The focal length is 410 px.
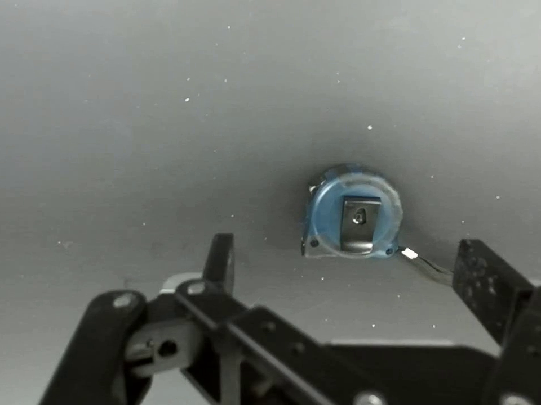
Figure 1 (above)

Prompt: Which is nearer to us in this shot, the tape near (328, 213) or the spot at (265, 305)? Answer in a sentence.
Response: Between the tape near (328, 213) and the spot at (265, 305), the lens is nearest to the tape near (328, 213).

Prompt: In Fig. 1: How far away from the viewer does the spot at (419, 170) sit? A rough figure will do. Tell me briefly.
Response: The camera depth at the spot at (419, 170) is 11 inches.

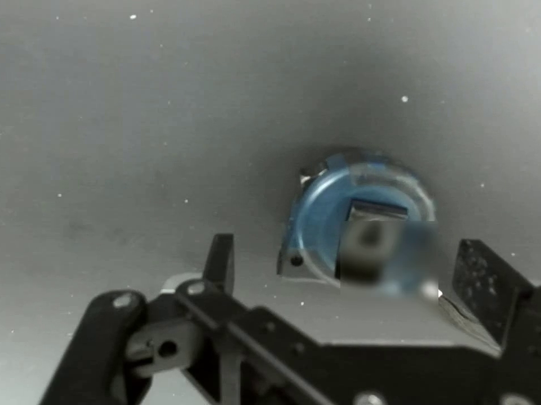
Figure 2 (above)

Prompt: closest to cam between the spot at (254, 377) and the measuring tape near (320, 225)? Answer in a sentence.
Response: Checking the spot at (254, 377) against the measuring tape near (320, 225), the one with less depth is the spot at (254, 377).

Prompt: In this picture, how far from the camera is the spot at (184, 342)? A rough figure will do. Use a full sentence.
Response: The distance from the camera to the spot at (184, 342) comes out to 5 inches.

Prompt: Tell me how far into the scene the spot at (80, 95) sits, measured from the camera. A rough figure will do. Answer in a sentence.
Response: The range from the camera to the spot at (80, 95) is 7 inches.

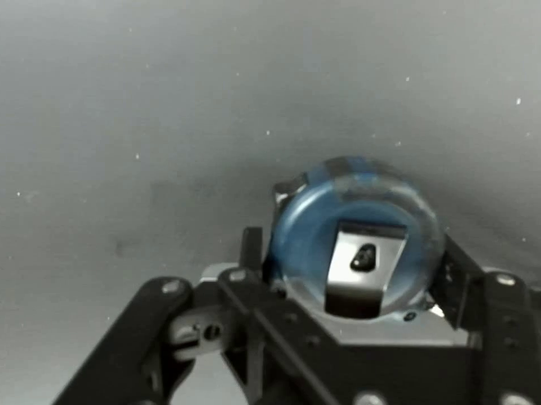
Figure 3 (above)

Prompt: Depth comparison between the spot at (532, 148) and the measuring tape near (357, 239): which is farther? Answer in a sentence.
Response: Comparing the spot at (532, 148) with the measuring tape near (357, 239), the object at greater depth is the spot at (532, 148).

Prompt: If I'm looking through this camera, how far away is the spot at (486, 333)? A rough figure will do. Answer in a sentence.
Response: The spot at (486, 333) lies at roughly 4 inches from the camera.

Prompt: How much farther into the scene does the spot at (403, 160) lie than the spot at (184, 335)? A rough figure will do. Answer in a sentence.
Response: Behind the spot at (184, 335), at a greater camera distance, sits the spot at (403, 160), by 3 inches.

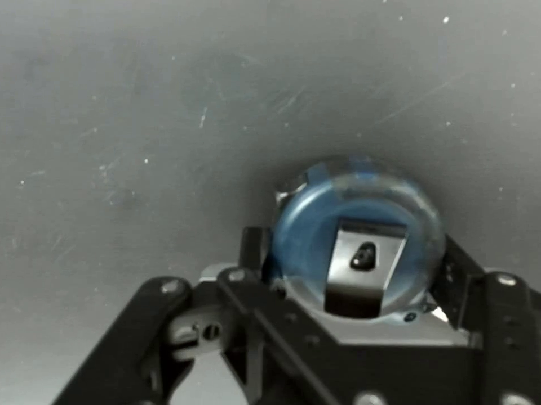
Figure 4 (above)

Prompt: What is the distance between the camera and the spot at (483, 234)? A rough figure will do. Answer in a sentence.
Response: The spot at (483, 234) has a depth from the camera of 6 inches.

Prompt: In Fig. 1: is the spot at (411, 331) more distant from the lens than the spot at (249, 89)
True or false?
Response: true

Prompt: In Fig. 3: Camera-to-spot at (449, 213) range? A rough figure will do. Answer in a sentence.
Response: The camera sees the spot at (449, 213) at a depth of 8 inches.

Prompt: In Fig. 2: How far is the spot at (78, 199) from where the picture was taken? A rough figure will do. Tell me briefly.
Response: The spot at (78, 199) sits 8 inches from the camera.

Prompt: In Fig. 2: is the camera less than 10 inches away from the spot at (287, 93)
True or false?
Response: true

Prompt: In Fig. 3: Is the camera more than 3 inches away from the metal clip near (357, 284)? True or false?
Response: true

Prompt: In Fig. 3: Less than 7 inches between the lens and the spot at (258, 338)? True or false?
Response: true

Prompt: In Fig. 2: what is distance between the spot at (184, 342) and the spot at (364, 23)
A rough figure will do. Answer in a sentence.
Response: The spot at (184, 342) and the spot at (364, 23) sit about 5 inches from each other.

